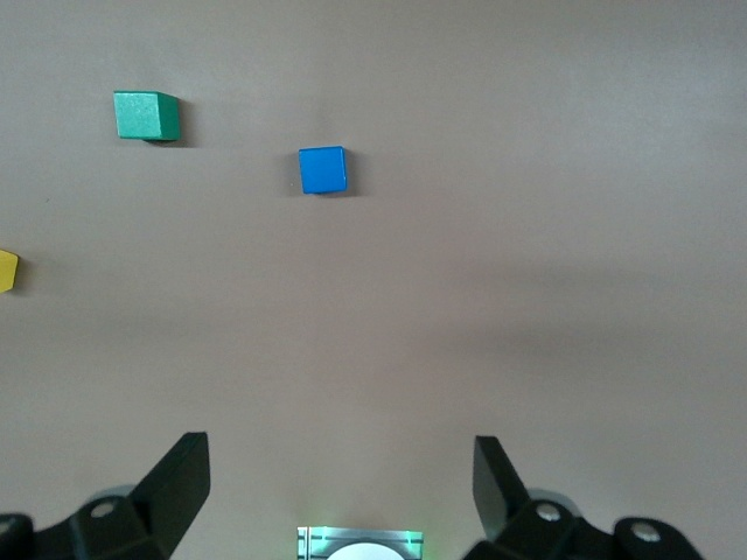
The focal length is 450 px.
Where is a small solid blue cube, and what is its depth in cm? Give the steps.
Location: (322, 163)
Endpoints: (321, 147), (325, 193)
Apparent size = sqrt((325 - 321)^2 + (193 - 147)^2) = 46 px
Real size: about 5.0 cm
Depth = focal length * real size / apparent size = 450 * 5.0 / 46 = 48.9 cm
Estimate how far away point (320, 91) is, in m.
0.533
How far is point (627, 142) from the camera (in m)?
0.552
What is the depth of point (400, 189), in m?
0.564
